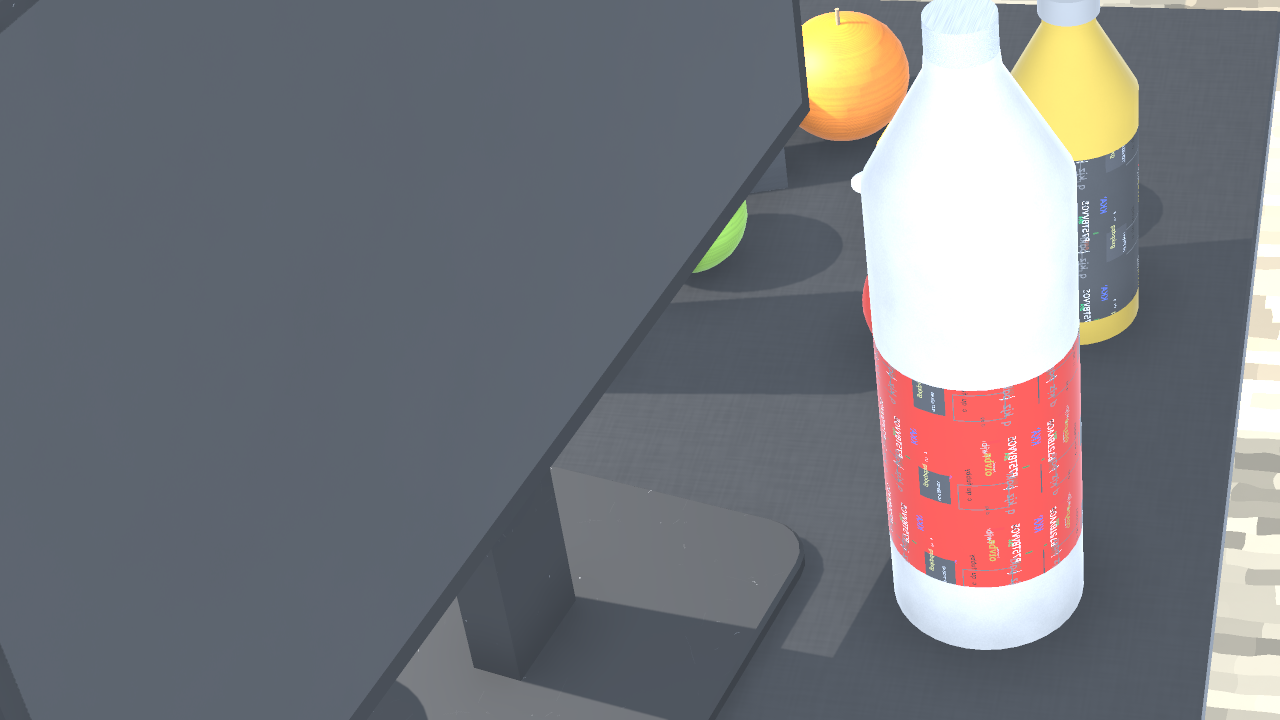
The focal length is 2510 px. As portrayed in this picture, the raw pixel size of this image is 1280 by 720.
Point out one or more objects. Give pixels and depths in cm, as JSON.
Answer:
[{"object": "bottle", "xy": [976, 344], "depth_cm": 102.6}]

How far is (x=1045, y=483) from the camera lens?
1084mm

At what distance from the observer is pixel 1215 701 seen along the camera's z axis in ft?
6.671

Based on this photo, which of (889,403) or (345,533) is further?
(889,403)

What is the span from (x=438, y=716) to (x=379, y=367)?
23.9cm

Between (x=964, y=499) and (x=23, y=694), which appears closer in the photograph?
(x=23, y=694)

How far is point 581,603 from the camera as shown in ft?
3.876

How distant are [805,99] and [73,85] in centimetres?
59.1

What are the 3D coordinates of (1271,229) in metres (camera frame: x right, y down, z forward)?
(0.629, -0.130, 2.498)

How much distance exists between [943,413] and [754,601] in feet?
0.534

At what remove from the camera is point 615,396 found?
1311mm

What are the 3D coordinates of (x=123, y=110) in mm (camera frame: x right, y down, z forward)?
(-162, -78, 786)

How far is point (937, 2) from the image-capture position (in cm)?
98.6

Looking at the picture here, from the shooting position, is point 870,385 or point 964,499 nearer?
point 964,499

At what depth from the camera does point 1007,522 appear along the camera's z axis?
1.090 metres

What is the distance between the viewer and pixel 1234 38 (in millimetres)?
1496

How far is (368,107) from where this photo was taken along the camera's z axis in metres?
0.914

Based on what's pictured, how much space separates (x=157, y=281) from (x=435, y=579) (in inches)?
9.98
